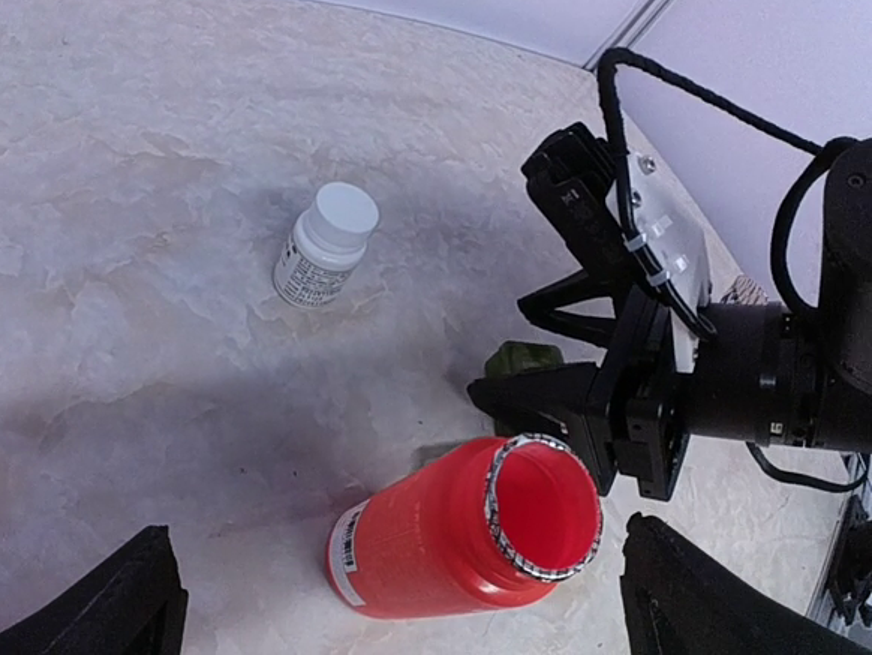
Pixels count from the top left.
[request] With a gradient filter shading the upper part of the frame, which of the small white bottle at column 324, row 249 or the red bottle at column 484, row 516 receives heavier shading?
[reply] the small white bottle
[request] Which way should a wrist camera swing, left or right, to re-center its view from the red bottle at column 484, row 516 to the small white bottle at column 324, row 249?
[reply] left
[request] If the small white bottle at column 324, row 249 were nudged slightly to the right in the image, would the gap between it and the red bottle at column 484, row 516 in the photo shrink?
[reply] yes
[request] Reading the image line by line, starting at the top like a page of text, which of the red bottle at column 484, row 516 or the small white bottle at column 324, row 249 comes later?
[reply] the red bottle
